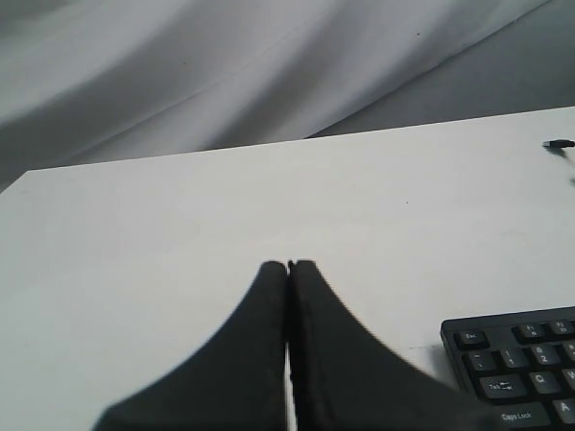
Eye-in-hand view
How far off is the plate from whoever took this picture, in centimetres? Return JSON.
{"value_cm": null}
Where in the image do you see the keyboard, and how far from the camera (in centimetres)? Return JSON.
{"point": [525, 364], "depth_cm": 28.4}
